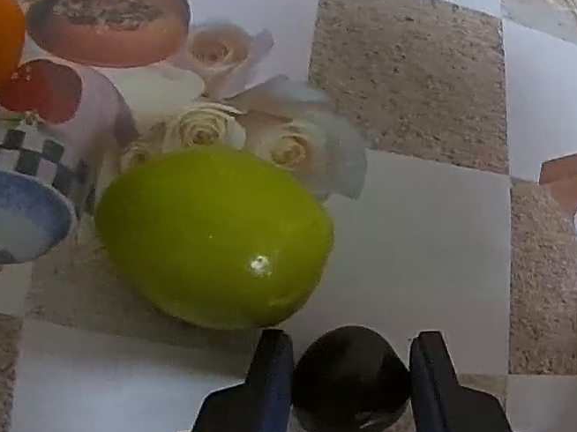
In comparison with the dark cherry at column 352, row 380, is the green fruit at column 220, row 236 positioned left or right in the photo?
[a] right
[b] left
[b] left
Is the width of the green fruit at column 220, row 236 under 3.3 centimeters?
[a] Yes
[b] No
[b] No
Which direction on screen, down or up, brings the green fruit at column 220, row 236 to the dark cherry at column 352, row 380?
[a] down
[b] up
[a] down
